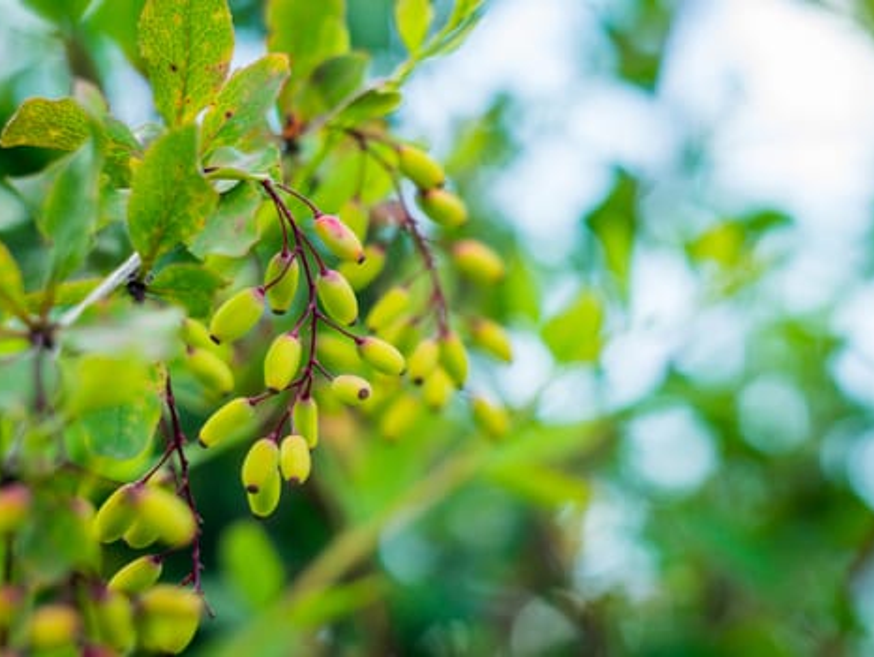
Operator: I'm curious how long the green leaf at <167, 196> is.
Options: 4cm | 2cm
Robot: 2cm
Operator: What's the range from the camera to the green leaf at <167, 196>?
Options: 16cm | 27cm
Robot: 27cm
